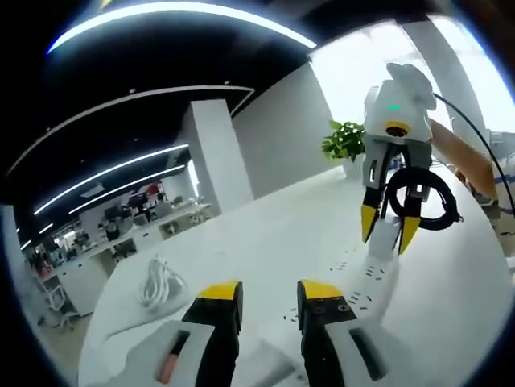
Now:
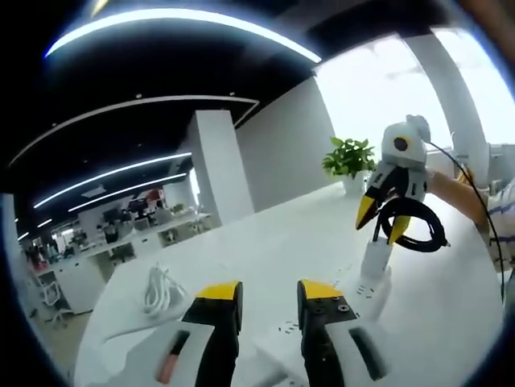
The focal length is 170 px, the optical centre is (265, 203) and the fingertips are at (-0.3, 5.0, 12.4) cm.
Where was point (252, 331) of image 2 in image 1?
[255, 323]
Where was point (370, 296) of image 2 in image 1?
[380, 277]
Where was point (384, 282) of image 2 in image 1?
[393, 262]
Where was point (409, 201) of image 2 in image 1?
[417, 170]
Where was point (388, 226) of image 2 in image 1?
[396, 202]
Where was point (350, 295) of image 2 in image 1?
[358, 278]
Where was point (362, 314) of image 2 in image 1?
[372, 298]
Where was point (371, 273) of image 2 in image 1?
[379, 253]
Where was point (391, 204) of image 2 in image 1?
[398, 176]
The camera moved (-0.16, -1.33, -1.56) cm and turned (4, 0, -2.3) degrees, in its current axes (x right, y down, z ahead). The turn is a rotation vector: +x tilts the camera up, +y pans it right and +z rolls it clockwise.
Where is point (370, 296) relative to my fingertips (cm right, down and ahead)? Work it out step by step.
In image 1: (380, 277)
Lens distortion: too large to triangulate
Estimated depth ≈ 16.4 cm
Right of the camera ≈ 13.6 cm
Down from the camera ≈ 12.0 cm
Offset = (right, down, depth) − fingertips = (13.6, 12.0, 16.4) − (-0.3, 5.0, 12.4) = (13.9, 7.0, 4.0) cm
Would closing now pinch that exact spot? no
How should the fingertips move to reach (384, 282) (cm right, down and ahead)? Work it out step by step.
In image 1: (393, 262)
Lens distortion: noticeable, but triangulation still works here
Without the rotation = (393, 262) rotated by (-4, 0, 2.3) degrees = (394, 281)
Parallax in x = 394 − 384 = 10 px
Pixels from centre = 394 − 265 = 129 px
Depth = (focal length × move right − pixels from centre × move ahead) / parallax = (170 × (-0.16) − 129 × (-1.56)) / 10 = (-27.2 − (-201.24)) / 10 = 174.04 / 10 = 17.4 cm
Right of the camera ≈ 16.5 cm
Down from the camera ≈ 11.0 cm
Offset = (right, down, depth) − fingertips = (16.5, 11.0, 17.4) − (-0.3, 5.0, 12.4) = (16.8, 6.0, 5.0) cm
Would closing now pinch that exact spot? no
